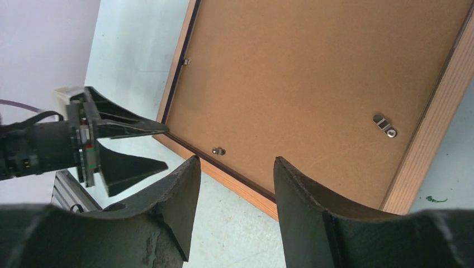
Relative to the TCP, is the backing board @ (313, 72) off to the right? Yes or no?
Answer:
Yes.
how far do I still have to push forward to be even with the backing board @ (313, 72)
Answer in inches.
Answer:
4.9 inches.
